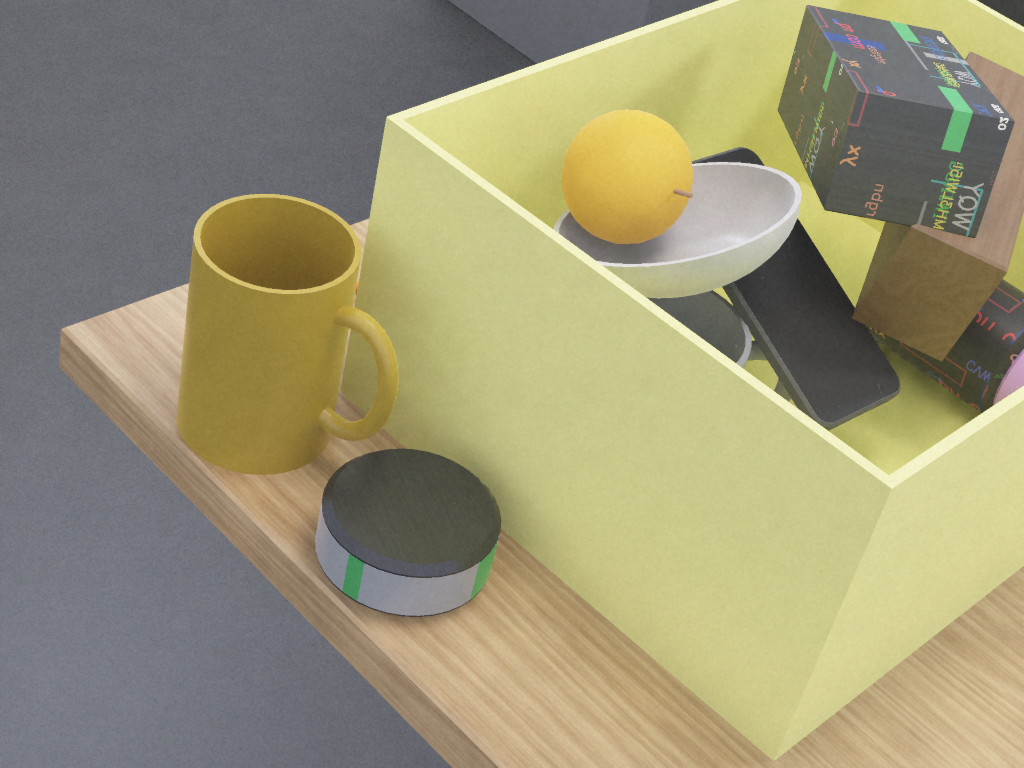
direct distance the can @ x=407, y=532–the mug @ x=274, y=337	11 cm
viewer distance to the box @ x=892, y=122	89 cm
camera depth of the mug @ x=274, y=337	86 cm
range delta the spot at x=270, y=725 minus the spot at x=832, y=478	96 cm
the spot at x=370, y=664 depth value	86 cm
